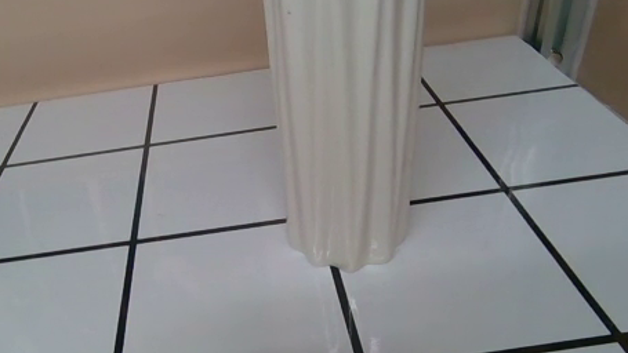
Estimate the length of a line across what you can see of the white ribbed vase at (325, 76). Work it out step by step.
Real size ≈ 5.4 cm
Edges: (273, 76), (418, 76)
Apparent size = 418 − 273 = 145 px
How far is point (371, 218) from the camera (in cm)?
23.6
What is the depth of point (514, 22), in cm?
47.1
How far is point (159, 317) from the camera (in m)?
0.25
